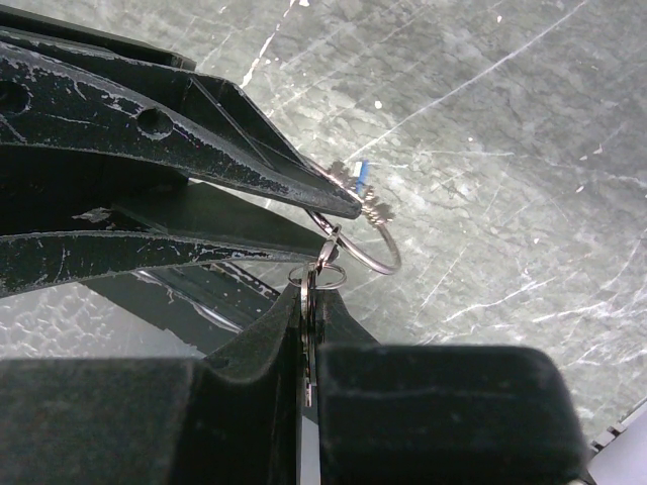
The estimated depth of the spot at (x=76, y=326) from the camera is 459 mm.
Measured in 3D, the distance from the spot at (x=76, y=326) to the spot at (x=352, y=71) is 419 mm.
In camera coordinates, the spot at (x=548, y=27) has a depth of 360 mm.
